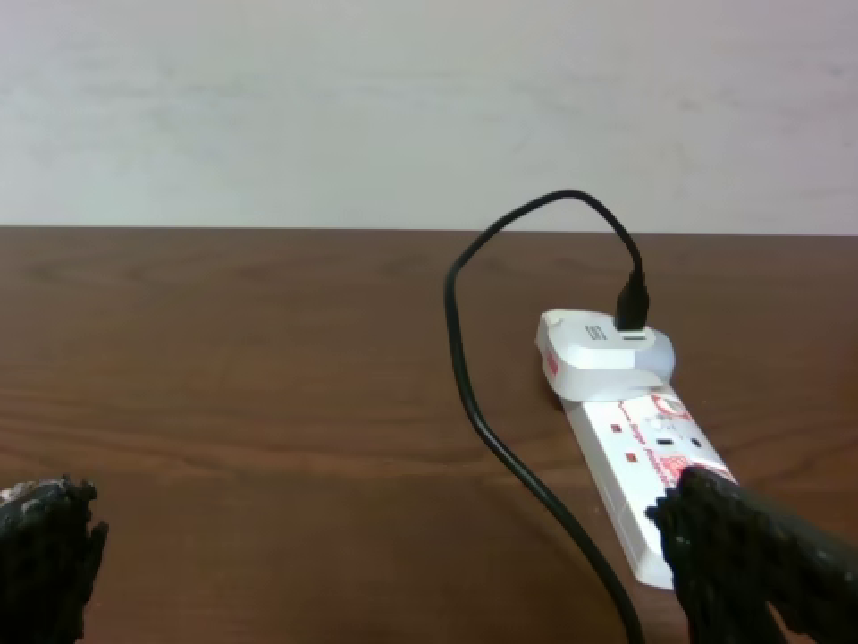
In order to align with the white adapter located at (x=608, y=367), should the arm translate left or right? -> Right
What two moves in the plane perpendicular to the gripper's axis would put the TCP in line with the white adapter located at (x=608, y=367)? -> 13.8 centimeters to the right and 9.0 centimeters down
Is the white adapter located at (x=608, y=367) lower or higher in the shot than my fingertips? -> Higher
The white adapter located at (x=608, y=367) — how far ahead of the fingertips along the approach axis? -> 21.6 centimeters
